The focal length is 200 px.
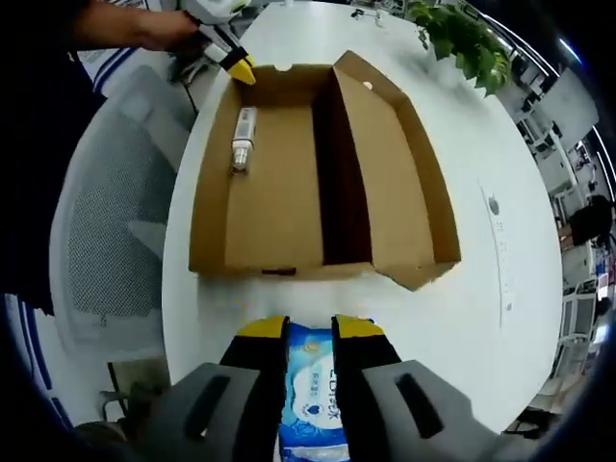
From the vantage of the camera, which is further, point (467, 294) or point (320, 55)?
point (320, 55)

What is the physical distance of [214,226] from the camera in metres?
0.202

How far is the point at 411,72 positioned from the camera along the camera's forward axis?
414 mm

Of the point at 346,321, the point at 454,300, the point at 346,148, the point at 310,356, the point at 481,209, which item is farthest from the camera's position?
the point at 481,209

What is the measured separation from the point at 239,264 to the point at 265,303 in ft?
0.186

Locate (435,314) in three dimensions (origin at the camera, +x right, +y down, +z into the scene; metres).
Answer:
(0.180, 0.123, 0.229)

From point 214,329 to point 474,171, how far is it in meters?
0.539

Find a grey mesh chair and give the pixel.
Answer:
[115,241]

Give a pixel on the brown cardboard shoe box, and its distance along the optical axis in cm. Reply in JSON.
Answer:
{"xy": [318, 183], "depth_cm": 27.0}

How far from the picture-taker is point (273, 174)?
0.884 ft

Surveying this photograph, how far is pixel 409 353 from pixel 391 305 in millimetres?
80

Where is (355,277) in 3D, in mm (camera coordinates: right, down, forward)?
(57, 61, 240)

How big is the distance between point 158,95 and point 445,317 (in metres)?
0.596

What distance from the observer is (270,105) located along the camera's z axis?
0.307 m

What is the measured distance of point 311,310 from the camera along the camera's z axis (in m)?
0.225

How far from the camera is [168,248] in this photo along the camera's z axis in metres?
0.233

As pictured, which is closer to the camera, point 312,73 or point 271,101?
point 312,73

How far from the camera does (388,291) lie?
237 mm

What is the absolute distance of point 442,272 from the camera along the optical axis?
0.575ft
